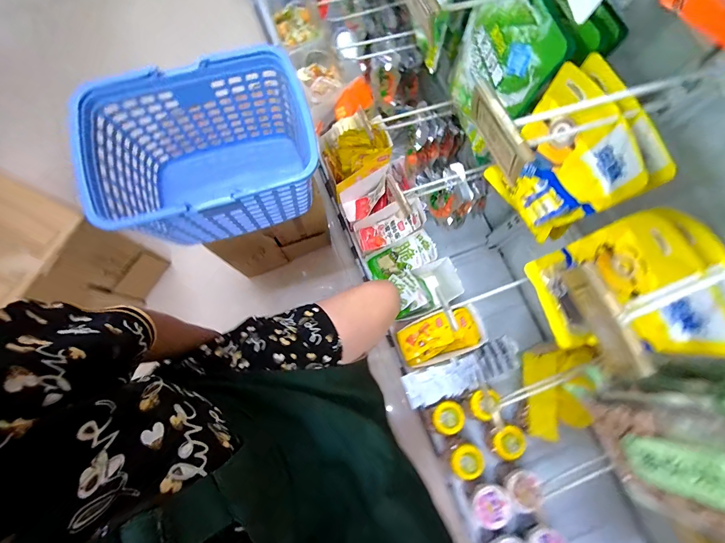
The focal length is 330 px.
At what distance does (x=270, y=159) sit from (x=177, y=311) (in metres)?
0.73

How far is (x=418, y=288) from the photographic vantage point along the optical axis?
0.86 metres

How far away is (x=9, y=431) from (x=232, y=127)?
75.9 cm

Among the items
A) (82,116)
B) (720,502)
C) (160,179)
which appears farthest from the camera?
(160,179)

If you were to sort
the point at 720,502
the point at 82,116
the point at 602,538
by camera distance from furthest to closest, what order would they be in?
the point at 602,538
the point at 82,116
the point at 720,502

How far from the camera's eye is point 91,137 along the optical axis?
59.2cm

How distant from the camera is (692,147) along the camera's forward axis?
0.44 metres

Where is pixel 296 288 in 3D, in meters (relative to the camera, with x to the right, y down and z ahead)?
(-0.256, 0.064, 1.277)

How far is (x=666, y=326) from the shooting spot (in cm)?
32.5

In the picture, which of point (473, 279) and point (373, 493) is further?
point (473, 279)

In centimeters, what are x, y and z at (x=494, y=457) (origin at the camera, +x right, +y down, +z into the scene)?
(36.5, 51.6, 91.4)

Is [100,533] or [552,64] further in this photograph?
[552,64]

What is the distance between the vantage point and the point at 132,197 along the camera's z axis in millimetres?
655

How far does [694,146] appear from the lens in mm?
441

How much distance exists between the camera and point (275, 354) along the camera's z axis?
52.9 cm

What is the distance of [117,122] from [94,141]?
0.08m

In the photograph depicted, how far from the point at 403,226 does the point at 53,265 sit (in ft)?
2.89

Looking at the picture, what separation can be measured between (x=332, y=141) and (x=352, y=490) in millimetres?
895

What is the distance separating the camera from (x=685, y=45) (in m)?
0.43

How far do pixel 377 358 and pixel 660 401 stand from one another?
0.84 metres

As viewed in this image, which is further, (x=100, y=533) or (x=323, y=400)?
(x=323, y=400)

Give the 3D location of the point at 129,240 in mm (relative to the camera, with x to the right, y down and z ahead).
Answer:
(-669, -89, 945)

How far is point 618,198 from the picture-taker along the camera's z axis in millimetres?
350
